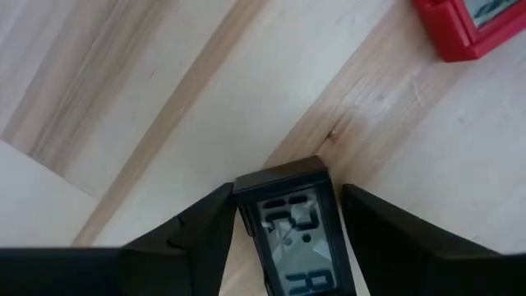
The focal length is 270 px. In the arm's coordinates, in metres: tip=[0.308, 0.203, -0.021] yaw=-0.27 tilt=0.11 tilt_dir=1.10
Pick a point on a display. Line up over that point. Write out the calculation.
Display: at (292, 226)
Spot straight below the gripper: (289, 195)
Error right in the image: about -0.002 m
Error up in the image: about 0.001 m
Image right, in the arm's axes = (cos(yaw), sin(yaw)) = (cos(-0.27), sin(-0.27)) = (0.964, -0.267)
Image up, in the arm's axes = (-sin(yaw), cos(yaw)) = (0.267, 0.964)
Move = error right * image right + error up * image up = -0.002 * (0.964, -0.267) + 0.001 * (0.267, 0.964) = (-0.002, 0.001) m
Goal = tip + move = (0.308, 0.203) + (-0.002, 0.001) = (0.306, 0.204) m
Length of the move = sqrt((-0.002)^2 + 0.001^2) = 0.002 m
Lined up before moving (within 0.02 m)? 0.002 < 0.02, so yes
